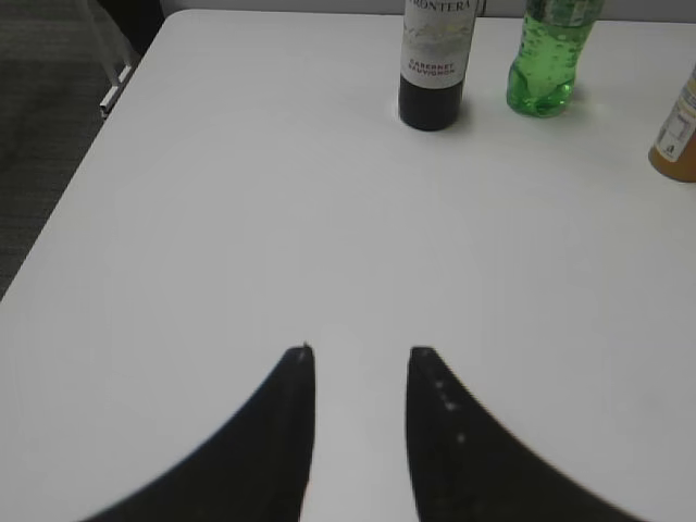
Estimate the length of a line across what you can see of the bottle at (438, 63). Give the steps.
Actual span: about 6.0 cm
Edge pixels: (401, 61), (465, 66)
Span in pixels = sqrt((465 - 401)^2 + (66 - 61)^2) = 64 px
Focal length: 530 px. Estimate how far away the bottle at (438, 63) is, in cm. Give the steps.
Distance = focal length * actual span / span in pixels = 530 * 6.0 / 64 = 49.7 cm
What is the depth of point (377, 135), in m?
0.545
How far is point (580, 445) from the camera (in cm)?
34.1
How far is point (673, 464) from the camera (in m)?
0.331
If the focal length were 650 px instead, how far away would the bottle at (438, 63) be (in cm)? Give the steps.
Distance = focal length * actual span / span in pixels = 650 * 6.0 / 64 = 60.9 cm
